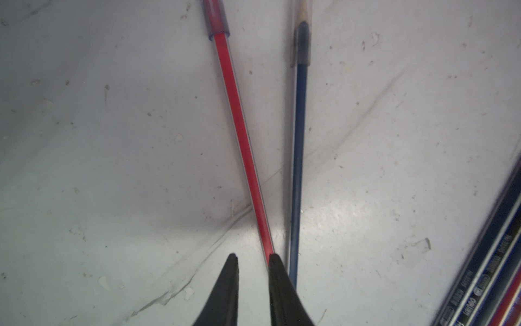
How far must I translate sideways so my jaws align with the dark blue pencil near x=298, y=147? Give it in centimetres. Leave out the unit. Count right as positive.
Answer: 2.4
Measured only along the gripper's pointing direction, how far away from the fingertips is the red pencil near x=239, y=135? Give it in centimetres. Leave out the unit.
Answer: 3.3
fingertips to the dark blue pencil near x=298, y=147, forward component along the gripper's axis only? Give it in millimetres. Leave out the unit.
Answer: 33
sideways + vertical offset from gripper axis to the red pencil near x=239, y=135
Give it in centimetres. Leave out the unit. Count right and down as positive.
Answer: [-0.9, -5.4]
